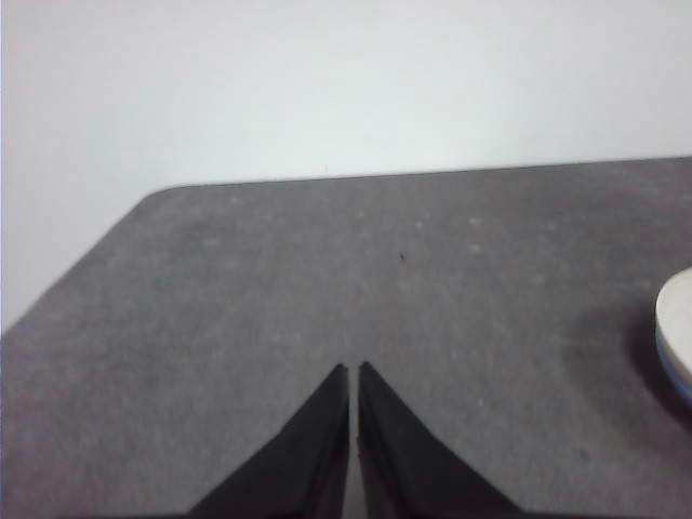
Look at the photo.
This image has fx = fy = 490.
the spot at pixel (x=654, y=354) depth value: 35 centimeters
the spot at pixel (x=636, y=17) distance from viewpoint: 66 centimeters
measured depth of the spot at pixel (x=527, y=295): 42 centimeters
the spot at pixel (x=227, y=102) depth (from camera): 68 centimeters
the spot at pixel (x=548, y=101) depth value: 70 centimeters
